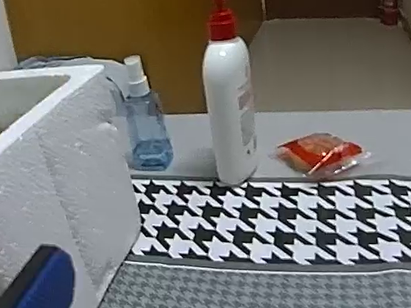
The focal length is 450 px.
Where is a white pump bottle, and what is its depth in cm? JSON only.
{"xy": [229, 113], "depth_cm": 42.5}
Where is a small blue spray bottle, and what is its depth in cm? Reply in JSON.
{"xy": [147, 128], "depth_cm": 48.7}
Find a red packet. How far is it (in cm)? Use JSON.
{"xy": [319, 153], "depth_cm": 46.1}
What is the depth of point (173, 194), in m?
0.46
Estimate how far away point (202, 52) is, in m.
2.21
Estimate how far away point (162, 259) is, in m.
0.37
